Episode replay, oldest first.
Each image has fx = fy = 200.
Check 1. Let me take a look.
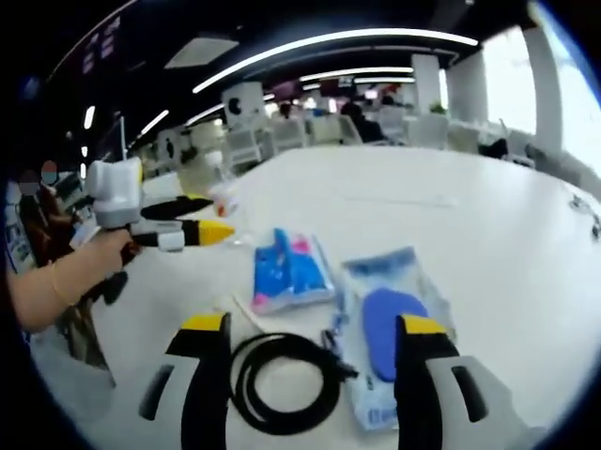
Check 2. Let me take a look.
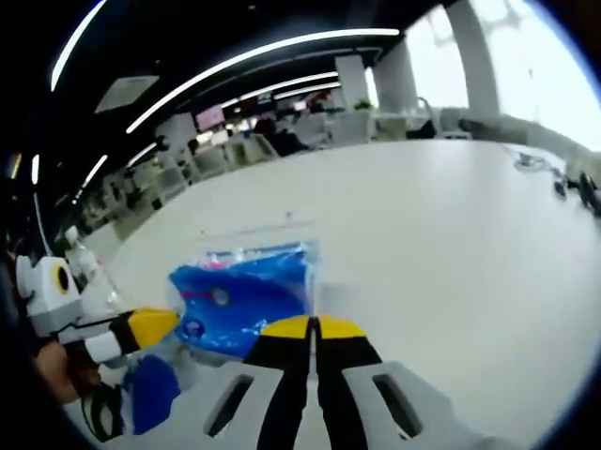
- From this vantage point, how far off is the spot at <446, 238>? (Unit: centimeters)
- 21.3 centimeters
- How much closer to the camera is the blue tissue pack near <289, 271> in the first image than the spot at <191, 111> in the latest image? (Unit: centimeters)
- 378.9 centimeters
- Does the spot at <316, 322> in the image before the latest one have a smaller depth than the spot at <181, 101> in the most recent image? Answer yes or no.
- yes
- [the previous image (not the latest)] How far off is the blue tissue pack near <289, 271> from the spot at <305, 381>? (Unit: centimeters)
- 13.5 centimeters
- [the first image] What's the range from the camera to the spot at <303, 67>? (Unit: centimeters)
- 403.7 centimeters
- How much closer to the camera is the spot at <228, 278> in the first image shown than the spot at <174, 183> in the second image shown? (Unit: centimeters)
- 206.8 centimeters
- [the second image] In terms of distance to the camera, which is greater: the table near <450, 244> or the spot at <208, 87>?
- the spot at <208, 87>
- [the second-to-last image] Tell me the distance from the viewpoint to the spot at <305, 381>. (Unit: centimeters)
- 15.3 centimeters
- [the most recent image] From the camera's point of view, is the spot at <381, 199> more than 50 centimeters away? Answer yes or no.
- no
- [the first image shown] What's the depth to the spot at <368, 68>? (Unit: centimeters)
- 391.2 centimeters
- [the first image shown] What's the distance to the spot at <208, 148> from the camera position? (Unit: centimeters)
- 455.4 centimeters
